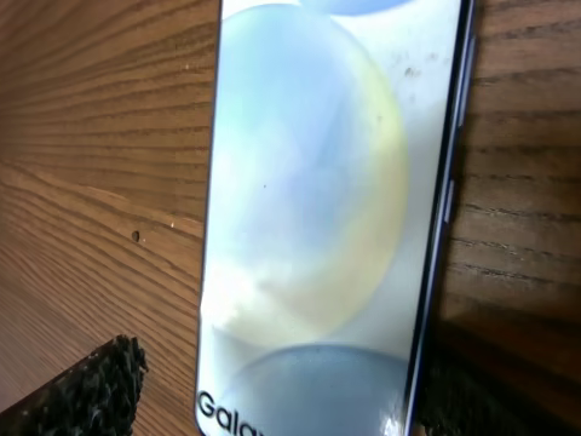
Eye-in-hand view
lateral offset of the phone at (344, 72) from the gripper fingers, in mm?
Right: 14 millimeters.
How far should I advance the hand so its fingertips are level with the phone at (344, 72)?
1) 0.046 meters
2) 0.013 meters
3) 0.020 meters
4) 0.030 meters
4
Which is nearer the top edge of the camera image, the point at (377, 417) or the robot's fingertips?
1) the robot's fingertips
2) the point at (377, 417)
1
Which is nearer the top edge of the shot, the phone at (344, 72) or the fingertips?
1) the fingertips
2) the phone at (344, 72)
2
